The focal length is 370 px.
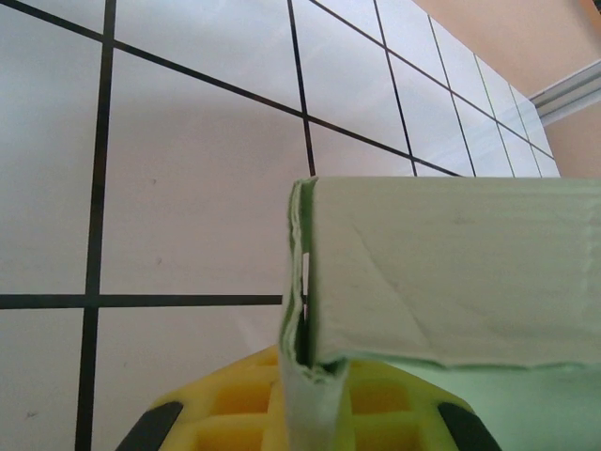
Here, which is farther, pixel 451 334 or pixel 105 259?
pixel 105 259

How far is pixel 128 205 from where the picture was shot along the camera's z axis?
0.13 m

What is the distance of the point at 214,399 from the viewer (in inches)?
2.64

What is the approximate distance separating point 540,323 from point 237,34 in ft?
0.61

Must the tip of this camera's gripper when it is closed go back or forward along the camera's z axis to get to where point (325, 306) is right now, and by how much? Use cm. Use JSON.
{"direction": "back", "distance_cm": 2.5}

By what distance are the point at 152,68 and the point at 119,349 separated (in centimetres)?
11.0

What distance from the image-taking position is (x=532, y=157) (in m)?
0.47

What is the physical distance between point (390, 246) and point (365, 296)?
0.039ft

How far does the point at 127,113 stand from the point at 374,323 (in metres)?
0.12

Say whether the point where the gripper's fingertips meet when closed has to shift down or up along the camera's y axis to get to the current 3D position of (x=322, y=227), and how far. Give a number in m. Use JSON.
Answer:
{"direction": "up", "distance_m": 0.034}

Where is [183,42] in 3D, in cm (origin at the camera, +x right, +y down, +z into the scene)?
(-5.2, -8.3, 16.7)

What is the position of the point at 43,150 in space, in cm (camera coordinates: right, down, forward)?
(-8.1, -2.4, 11.6)

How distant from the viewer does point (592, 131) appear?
22.29 inches

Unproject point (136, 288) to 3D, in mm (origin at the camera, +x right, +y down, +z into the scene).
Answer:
(-53, 20, 121)

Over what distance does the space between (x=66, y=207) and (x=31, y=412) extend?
5.8cm

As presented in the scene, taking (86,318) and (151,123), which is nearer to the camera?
(86,318)

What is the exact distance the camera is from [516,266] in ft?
0.24

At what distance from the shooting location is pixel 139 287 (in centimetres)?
12.2

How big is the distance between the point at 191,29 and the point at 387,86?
0.16m

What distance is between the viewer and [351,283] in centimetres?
7.0

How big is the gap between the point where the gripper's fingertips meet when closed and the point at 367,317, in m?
0.04

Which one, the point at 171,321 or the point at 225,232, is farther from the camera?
the point at 225,232

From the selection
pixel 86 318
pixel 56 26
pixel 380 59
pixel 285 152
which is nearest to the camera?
pixel 86 318

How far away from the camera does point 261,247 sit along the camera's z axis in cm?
15.8

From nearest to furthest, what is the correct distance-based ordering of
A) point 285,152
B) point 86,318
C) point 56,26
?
point 86,318 → point 56,26 → point 285,152

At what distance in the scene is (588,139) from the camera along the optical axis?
56.9 centimetres

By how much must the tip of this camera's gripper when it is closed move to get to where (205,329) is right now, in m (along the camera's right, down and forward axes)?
(-0.035, 0.002, 0.038)
